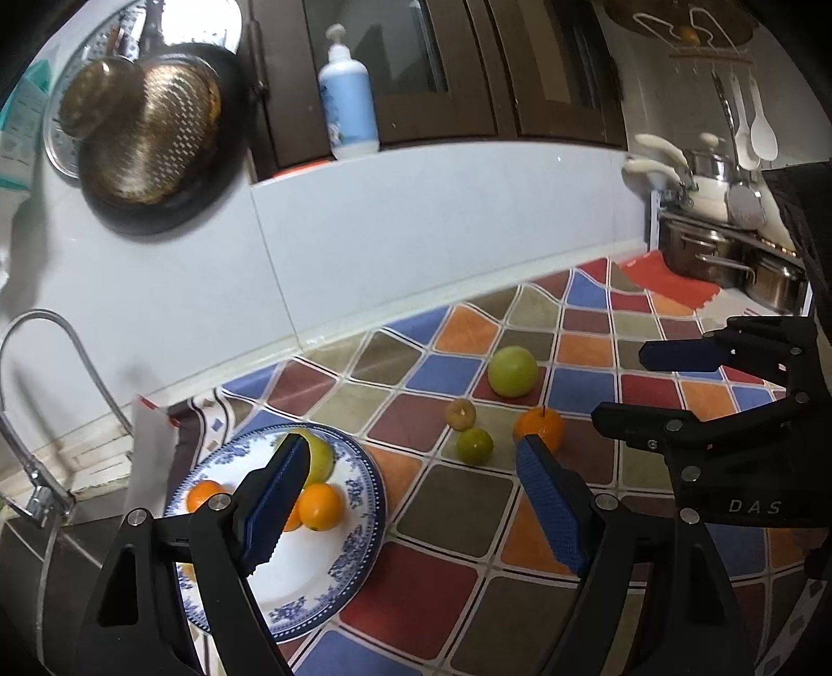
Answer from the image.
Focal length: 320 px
Checking the small brownish fruit located at (x=460, y=414) against the blue-and-white plate located at (x=364, y=515), the one with less depth is the blue-and-white plate.
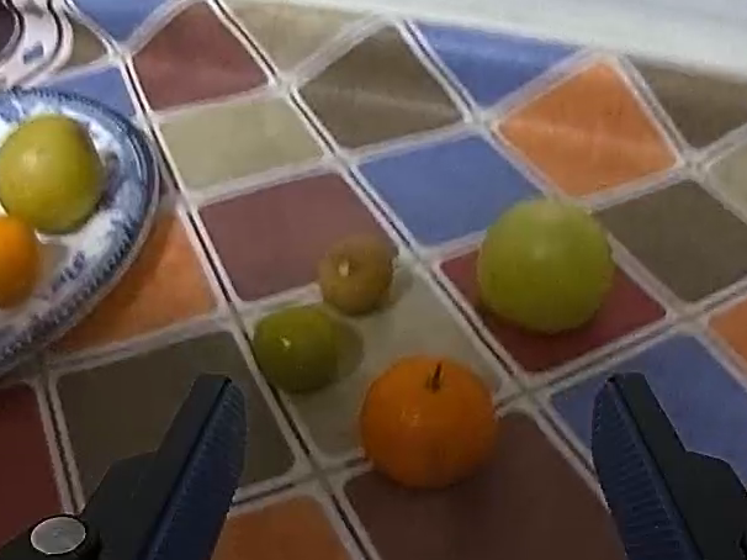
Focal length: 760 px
Checking the green apple located at (x=48, y=170) against the small green fruit located at (x=301, y=347), the one with less depth is the small green fruit.
